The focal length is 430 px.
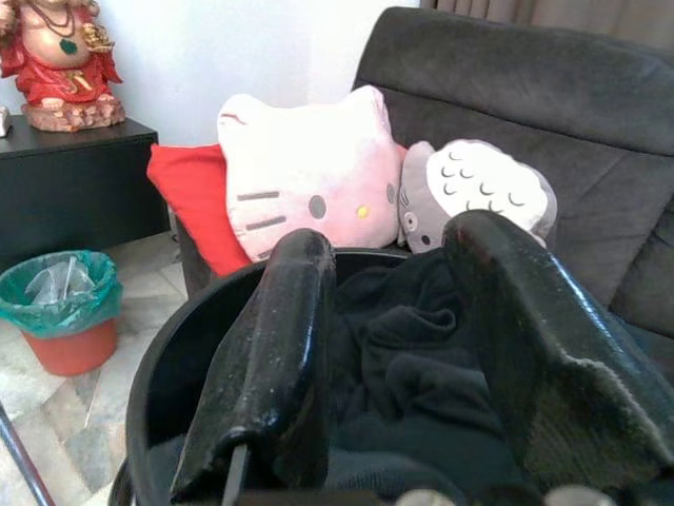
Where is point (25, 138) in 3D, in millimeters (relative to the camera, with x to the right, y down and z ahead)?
(-828, -290, 1125)

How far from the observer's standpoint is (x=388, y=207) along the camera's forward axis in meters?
0.851

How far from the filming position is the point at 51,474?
0.880 meters

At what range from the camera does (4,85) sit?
3.993ft

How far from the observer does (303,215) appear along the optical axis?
2.422ft

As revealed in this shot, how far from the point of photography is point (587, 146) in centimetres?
86.3

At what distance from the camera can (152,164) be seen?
837 millimetres

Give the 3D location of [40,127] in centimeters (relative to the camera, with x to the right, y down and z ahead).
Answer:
(-83.8, -34.1, 119.6)

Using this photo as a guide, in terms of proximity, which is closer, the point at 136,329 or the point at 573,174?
the point at 573,174

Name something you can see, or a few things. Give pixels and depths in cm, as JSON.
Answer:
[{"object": "dark cloth", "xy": [421, 369], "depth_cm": 24.4}]

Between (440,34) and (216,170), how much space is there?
65.0cm

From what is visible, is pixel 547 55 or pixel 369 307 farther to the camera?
pixel 547 55

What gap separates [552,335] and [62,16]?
1492 millimetres

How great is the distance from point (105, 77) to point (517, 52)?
1173mm

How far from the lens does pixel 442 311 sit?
304 mm

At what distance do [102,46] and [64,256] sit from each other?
23.95 inches

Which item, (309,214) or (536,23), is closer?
(309,214)

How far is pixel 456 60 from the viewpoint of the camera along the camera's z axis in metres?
1.006
